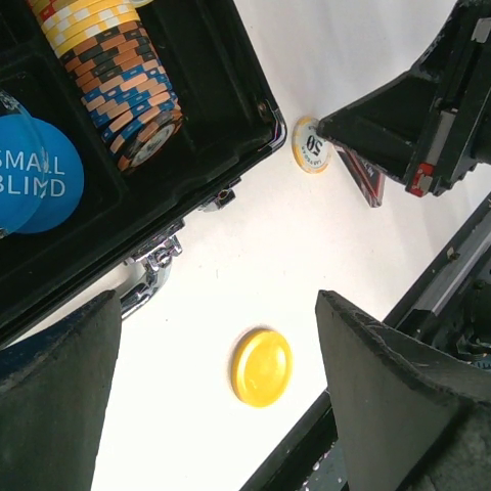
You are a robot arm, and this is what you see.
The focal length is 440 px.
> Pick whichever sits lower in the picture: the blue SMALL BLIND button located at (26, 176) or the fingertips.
the fingertips
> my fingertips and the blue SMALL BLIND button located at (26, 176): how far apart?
0.098 m
